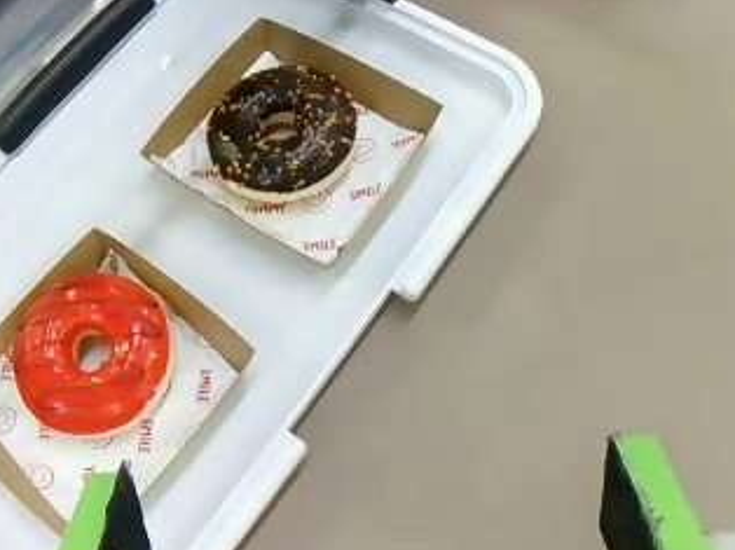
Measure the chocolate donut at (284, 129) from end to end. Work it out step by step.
Physical size ≈ 9.1 cm
Edge pixels: (209, 133), (356, 133)
Size in the image = 356 − 209 = 147 px
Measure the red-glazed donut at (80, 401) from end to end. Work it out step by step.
Physical size ≈ 8.9 cm
Edge pixels: (92, 275), (92, 434)
Size in the image = 434 − 275 = 159 px
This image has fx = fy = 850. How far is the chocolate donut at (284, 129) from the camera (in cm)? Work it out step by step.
Depth = focal length × physical size ÷ size in the image = 850 × 9.1 ÷ 147 = 52.6 cm
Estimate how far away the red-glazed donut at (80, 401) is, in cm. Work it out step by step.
Depth = focal length × physical size ÷ size in the image = 850 × 8.9 ÷ 159 = 47.6 cm
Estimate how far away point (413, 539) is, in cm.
43.2
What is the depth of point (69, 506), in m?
0.435
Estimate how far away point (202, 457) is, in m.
0.448
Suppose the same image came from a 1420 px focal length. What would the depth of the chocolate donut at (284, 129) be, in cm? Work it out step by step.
Depth = focal length × physical size ÷ size in the image = 1420 × 9.1 ÷ 147 = 87.9 cm
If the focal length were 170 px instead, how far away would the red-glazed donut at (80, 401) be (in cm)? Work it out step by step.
Depth = focal length × physical size ÷ size in the image = 170 × 8.9 ÷ 159 = 9.5 cm
